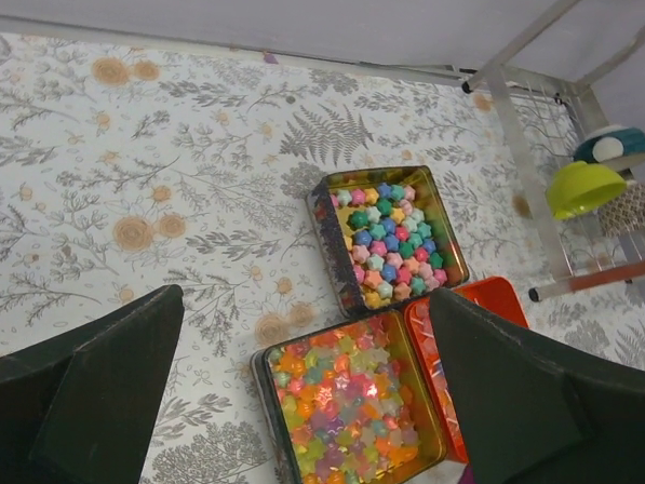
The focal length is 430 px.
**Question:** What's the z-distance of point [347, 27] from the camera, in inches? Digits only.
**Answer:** 24.5

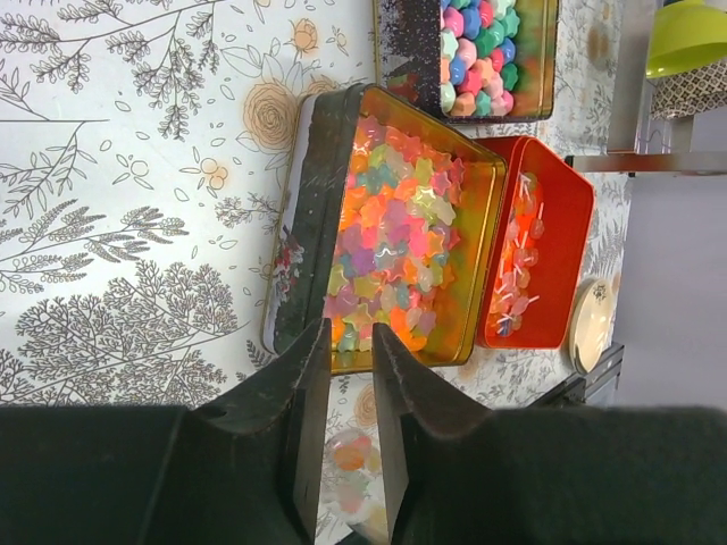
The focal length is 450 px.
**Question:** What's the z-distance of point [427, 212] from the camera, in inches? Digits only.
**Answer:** 14.0

